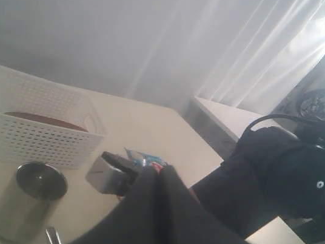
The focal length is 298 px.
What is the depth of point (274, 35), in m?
1.790
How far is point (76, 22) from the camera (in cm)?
93.9
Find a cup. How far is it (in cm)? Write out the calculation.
Pixel: (28, 200)
Edges: (5, 189), (46, 216)
Span in pixels = √((46 − 5)² + (216 − 189)²) = 49 px
True span ≈ 5.8 cm
Depth = focal length × true span ÷ span in pixels = 298 × 5.8 ÷ 49 = 35.3 cm
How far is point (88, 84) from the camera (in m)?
1.147
